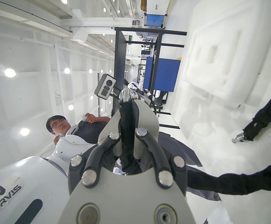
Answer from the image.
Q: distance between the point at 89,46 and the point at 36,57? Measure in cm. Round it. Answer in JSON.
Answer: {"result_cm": 243}
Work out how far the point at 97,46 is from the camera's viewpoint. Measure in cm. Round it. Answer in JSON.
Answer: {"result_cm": 453}
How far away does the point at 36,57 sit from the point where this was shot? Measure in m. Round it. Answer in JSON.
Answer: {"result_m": 2.44}
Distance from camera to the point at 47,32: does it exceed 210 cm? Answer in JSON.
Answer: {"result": true}
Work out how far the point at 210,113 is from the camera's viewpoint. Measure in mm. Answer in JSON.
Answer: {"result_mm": 305}
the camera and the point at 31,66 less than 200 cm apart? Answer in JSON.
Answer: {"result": false}
